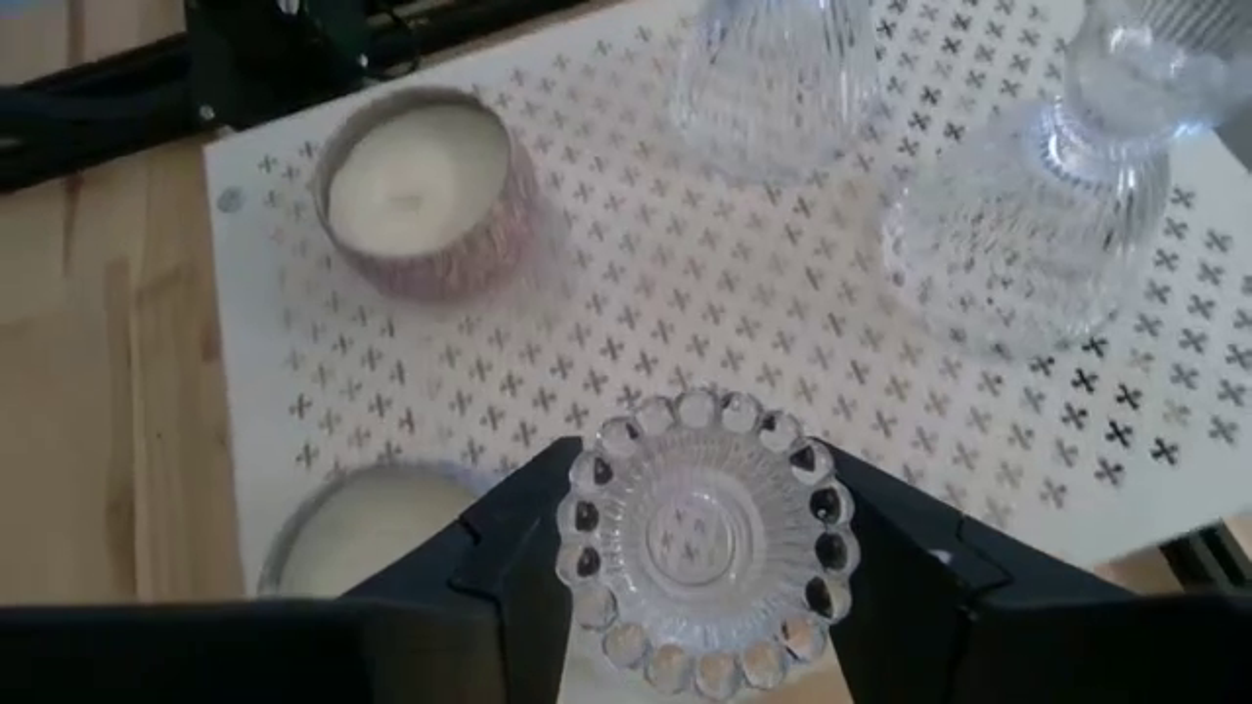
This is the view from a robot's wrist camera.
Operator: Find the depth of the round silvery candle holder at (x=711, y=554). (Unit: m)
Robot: 0.082 m
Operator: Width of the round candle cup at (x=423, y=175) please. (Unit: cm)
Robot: 5.8 cm
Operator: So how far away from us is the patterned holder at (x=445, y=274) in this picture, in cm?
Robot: 17.3 cm
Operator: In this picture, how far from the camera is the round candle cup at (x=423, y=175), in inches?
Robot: 7.2 in
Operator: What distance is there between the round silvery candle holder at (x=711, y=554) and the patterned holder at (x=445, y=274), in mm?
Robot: 120 mm
